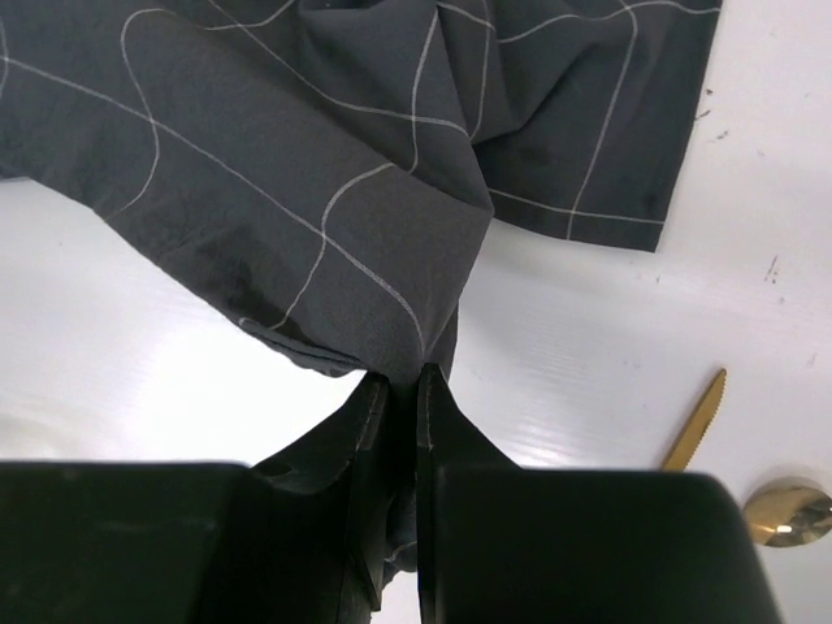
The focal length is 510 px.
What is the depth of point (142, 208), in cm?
22.2
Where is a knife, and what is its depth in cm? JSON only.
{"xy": [692, 434], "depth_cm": 27.7}
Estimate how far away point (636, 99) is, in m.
0.239
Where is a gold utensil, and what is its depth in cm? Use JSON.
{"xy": [787, 514], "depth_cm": 26.5}
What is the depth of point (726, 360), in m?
0.268
